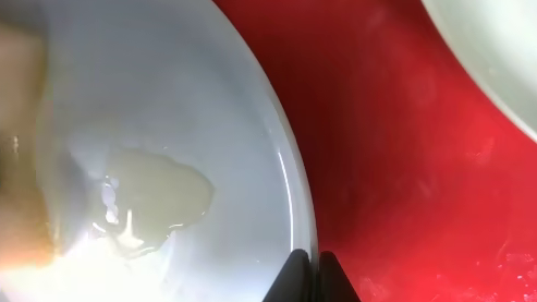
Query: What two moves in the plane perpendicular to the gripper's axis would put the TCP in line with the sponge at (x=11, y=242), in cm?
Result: 11.6 to the left, 2.2 down
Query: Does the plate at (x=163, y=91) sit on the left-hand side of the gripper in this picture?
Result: Yes.
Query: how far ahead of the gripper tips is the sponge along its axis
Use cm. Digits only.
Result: 3.3
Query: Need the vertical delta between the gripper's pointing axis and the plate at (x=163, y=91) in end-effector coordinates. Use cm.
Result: 3.8 up
